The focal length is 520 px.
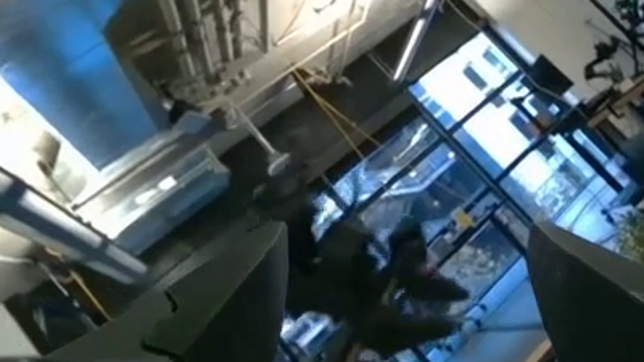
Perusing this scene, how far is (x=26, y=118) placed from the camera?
305.0 cm

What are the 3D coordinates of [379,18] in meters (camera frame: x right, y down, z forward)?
(0.522, -1.470, 4.647)

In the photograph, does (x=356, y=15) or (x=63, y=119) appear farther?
(x=356, y=15)

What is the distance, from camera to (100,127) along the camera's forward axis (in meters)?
3.193

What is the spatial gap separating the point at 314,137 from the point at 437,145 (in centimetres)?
109.3

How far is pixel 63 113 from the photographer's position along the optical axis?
2.870m

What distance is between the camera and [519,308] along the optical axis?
13.136 feet

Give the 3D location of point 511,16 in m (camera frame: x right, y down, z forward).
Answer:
(1.560, -1.353, 4.125)

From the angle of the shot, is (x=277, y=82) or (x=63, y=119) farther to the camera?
(x=277, y=82)

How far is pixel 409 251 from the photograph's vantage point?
1.784 ft

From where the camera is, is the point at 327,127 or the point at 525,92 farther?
the point at 327,127

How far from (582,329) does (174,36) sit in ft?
12.285

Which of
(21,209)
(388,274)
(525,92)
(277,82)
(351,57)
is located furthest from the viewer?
(351,57)

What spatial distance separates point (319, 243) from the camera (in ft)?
1.819

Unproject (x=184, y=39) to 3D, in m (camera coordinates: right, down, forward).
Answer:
(-0.928, -0.969, 3.635)

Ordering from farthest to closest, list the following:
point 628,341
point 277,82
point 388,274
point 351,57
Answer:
point 351,57, point 277,82, point 388,274, point 628,341

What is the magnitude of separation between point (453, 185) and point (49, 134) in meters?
2.995

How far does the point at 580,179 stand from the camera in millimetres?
4001

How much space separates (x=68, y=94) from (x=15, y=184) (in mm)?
502

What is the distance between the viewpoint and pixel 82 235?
343.6 cm

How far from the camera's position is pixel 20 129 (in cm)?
306.8

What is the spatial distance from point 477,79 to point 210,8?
2.301 meters

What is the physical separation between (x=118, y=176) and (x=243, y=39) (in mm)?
1354
